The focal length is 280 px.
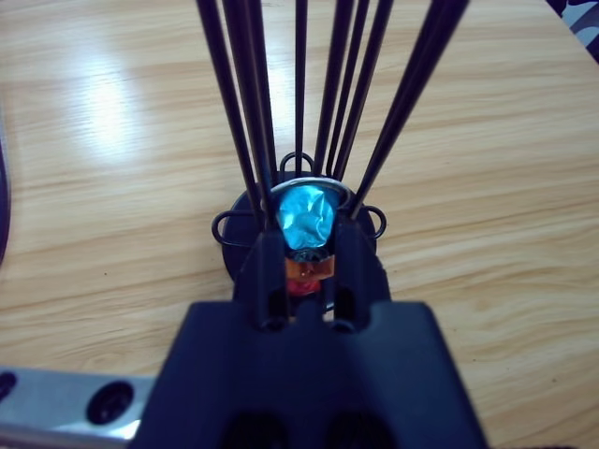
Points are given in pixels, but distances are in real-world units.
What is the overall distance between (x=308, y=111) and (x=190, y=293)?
0.182m

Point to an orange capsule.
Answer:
[305, 271]

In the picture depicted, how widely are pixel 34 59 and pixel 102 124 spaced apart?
0.120 m

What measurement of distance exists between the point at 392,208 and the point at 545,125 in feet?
0.626

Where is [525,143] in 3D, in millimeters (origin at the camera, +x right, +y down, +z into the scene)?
(203, -88, 255)

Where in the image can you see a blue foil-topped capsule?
(307, 217)

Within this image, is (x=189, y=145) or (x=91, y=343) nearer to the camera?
(x=91, y=343)

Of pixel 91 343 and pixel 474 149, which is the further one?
pixel 474 149

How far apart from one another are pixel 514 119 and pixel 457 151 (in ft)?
0.260

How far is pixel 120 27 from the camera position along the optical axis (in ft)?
0.896

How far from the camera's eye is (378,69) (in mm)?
276

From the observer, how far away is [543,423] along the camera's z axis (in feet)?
0.564

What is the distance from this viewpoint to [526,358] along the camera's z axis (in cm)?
18.6

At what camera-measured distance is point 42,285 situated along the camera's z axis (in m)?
0.181

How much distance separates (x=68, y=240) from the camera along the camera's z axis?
0.193 m

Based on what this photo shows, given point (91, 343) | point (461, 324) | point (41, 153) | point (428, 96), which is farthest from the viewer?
point (428, 96)

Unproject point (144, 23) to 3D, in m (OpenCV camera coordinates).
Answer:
(-0.166, -0.219, 0.278)

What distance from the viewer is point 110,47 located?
0.263m

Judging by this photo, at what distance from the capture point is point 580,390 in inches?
7.10
